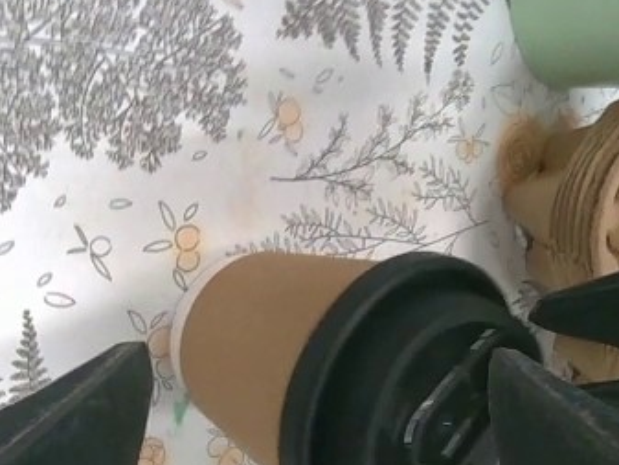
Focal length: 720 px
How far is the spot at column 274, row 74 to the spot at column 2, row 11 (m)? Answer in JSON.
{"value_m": 0.095}
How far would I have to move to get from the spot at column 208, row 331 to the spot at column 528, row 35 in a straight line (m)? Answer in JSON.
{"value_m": 0.223}
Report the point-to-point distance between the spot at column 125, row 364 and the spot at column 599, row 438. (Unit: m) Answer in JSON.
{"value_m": 0.084}
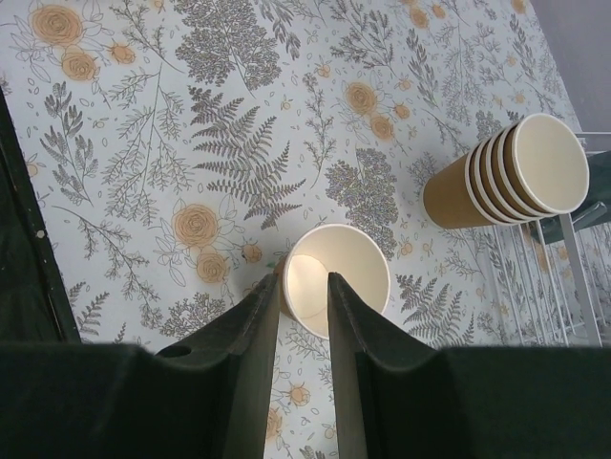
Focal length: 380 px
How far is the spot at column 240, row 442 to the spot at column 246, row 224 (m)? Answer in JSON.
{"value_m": 0.297}
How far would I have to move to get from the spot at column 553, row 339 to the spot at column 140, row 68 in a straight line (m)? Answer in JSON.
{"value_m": 0.565}
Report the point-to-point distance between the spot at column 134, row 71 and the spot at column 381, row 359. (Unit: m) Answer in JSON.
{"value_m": 0.371}
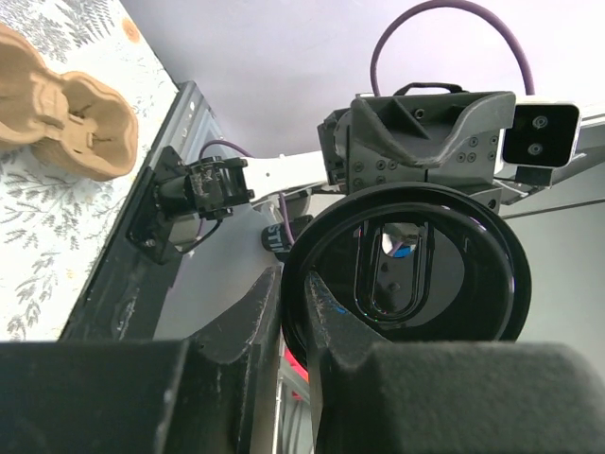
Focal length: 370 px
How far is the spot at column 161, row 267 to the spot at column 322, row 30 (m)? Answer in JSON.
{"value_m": 0.491}
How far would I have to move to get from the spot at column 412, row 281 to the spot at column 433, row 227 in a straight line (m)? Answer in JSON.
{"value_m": 0.023}
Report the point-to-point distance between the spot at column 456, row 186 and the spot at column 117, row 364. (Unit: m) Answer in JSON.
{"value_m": 0.249}
